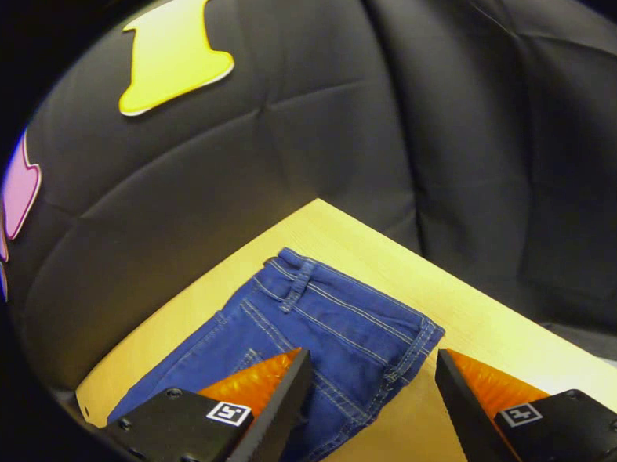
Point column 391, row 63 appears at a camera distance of 0.392 m.
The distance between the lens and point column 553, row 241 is 0.349 m.
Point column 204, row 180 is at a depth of 0.359 m.
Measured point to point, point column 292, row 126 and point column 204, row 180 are 0.170 m apart.
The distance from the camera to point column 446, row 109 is 0.389 m.
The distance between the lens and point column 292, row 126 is 0.387 m.
